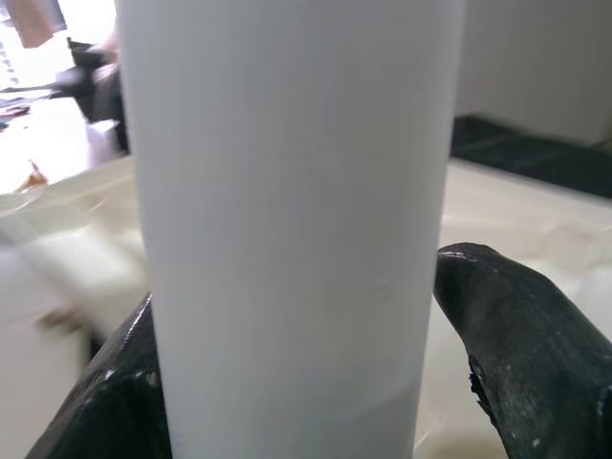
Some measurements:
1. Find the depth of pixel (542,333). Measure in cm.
roughly 6.1 centimeters
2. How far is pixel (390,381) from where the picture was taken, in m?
roughly 0.063 meters
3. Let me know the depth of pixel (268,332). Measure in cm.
roughly 5.4 centimeters
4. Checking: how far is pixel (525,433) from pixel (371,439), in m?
roughly 0.024 meters
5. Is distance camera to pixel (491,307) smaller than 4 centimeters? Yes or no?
no
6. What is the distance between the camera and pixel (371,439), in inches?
roughly 2.5 inches
